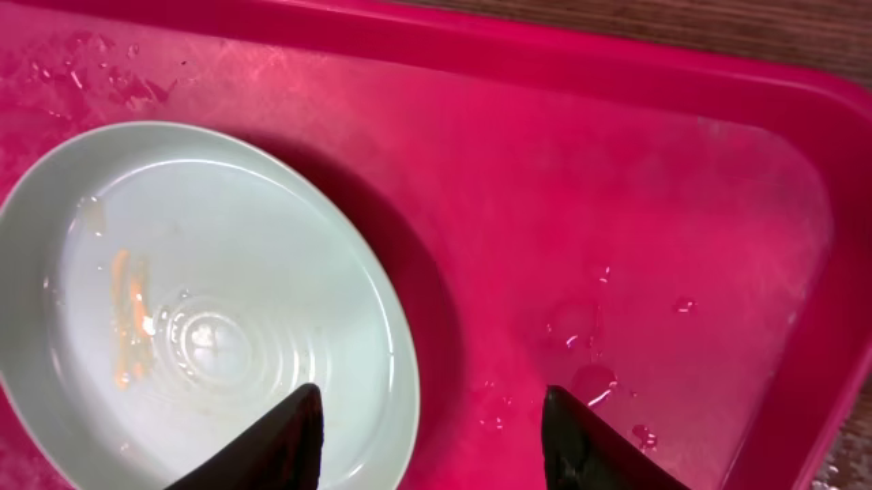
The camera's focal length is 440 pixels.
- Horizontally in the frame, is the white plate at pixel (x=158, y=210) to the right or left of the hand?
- left
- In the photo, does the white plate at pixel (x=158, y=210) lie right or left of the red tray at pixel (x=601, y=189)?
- left
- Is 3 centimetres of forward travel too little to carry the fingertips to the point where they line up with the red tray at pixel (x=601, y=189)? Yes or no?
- yes
